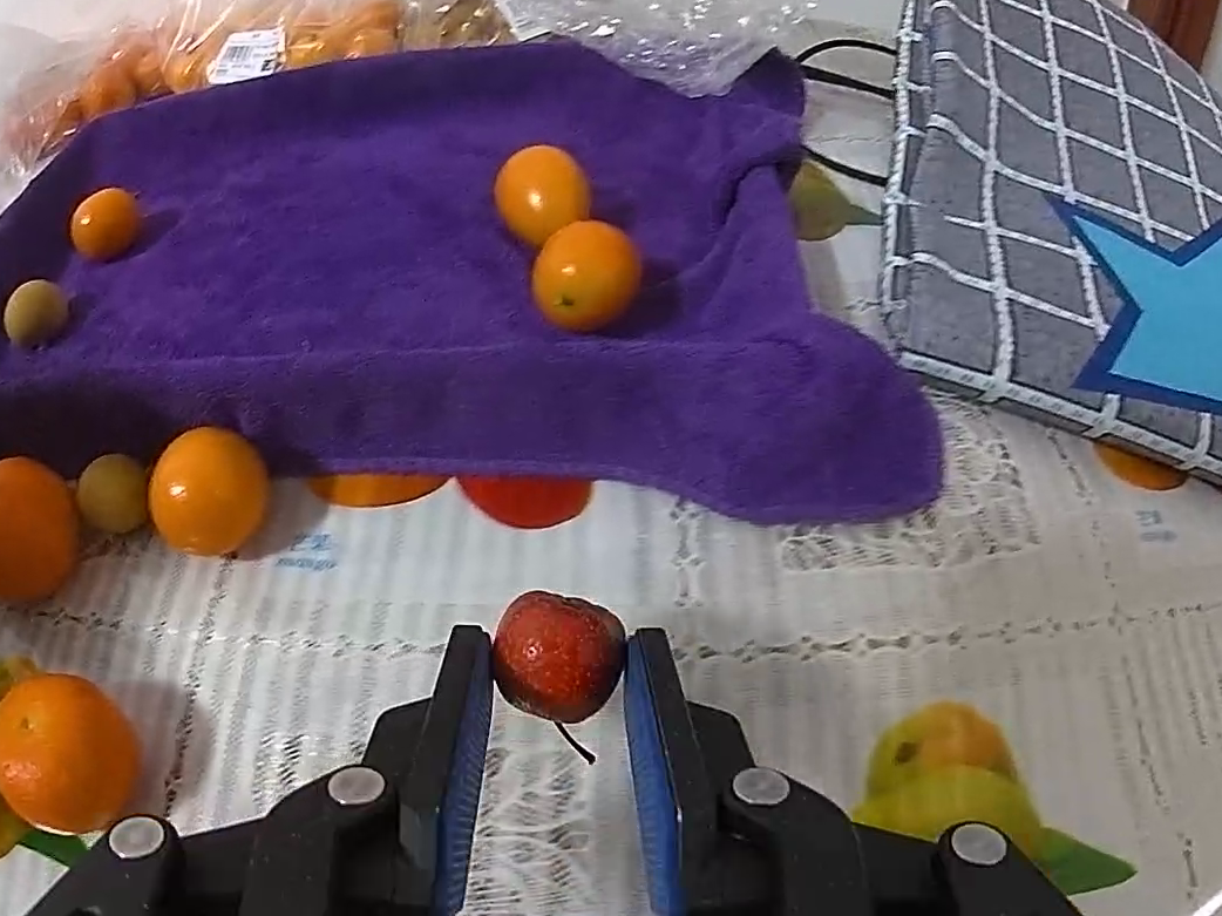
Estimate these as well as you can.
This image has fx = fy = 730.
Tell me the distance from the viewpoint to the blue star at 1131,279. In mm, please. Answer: Roughly 200 mm.
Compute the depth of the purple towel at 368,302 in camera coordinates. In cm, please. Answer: Estimated at 23.2 cm.
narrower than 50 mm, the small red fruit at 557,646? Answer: Yes
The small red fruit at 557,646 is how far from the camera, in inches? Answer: Estimated at 4.2 in.
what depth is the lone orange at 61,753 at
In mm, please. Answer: 123 mm from the camera.
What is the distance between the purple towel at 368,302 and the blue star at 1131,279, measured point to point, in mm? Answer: ~278 mm
